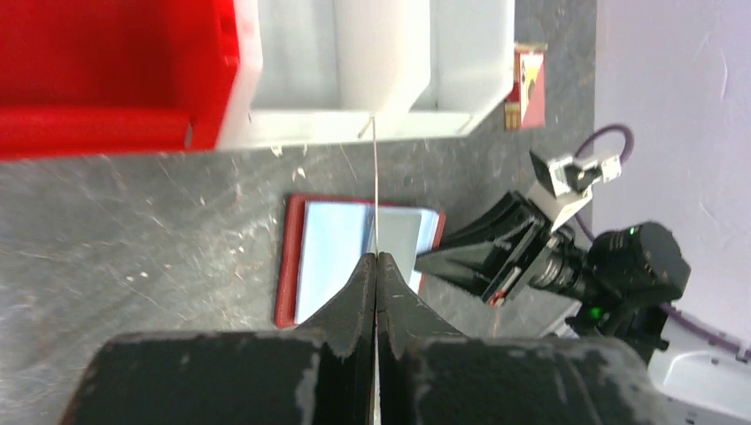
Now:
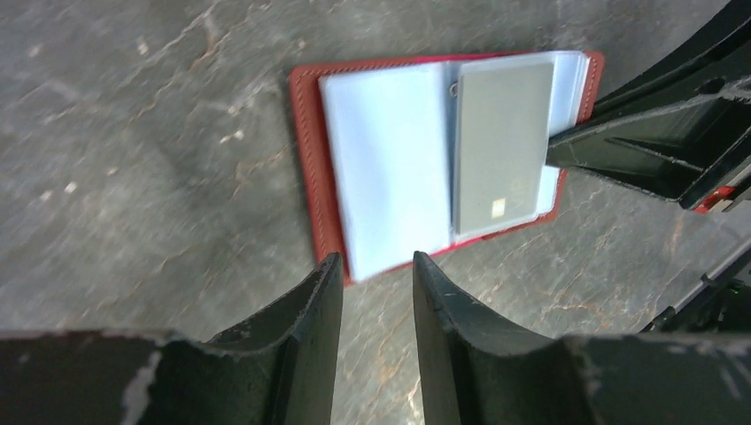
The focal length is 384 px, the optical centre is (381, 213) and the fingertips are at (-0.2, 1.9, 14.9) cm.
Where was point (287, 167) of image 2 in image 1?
[264, 270]
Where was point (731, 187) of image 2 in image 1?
[503, 291]
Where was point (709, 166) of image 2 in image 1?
[493, 279]
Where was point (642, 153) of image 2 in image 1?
[463, 269]
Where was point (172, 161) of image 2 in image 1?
[201, 262]
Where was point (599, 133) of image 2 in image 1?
[442, 255]
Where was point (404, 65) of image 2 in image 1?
[347, 201]
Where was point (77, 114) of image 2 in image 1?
[159, 234]
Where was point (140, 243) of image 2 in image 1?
[172, 310]
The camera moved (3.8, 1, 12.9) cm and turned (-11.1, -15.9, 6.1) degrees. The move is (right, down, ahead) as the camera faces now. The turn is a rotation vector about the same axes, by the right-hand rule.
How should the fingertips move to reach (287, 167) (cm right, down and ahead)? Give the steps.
In image 1: (264, 270)
Lens distortion: small
Without the rotation = (264, 270) rotated by (11.1, 15.9, -6.1) degrees = (377, 200)
Shift in x = 377 - 287 = 90 px
Pixels from centre = 377 - 381 = -4 px
Depth = (focal length * move right - pixels from centre * move ahead) / shift = (384 * 3.8 - (-4) * 12.9) / 90 = (1459.2 - (-51.6)) / 90 = 1510.8 / 90 = 16.8 cm
Right of the camera = (x - centre x) * depth / focal length = (287 - 381) * 16.8 / 384 = -4.1 cm
Down from the camera = (y - centre y) * depth / focal length = (167 - 213) * 16.8 / 384 = -2.0 cm
Offset = (right, down, depth) - fingertips = (-4.1, -2.0, 16.8) - (-0.2, 1.9, 14.9) = (-3.9, -3.9, 1.9) cm
Would the fingertips close on that exact spot? no
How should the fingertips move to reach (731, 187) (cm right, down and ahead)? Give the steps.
In image 1: (503, 291)
Lens distortion: small
Without the rotation = (503, 291) rotated by (11.1, 15.9, -6.1) degrees = (637, 200)
Shift in x = 637 - 731 = -94 px
Pixels from centre = 637 - 381 = 256 px
Depth = (focal length * move right - pixels from centre * move ahead) / shift = (384 * 3.8 - 256 * 12.9) / (-94) = (1459.2 - 3302.4) / (-94) = -1843.2 / (-94) = 19.6 cm
Right of the camera: about 18.1 cm
Down from the camera: about -1.4 cm
Offset = (right, down, depth) - fingertips = (18.1, -1.4, 19.6) - (-0.2, 1.9, 14.9) = (18.3, -3.3, 4.7) cm
Would the fingertips close on that exact spot? no
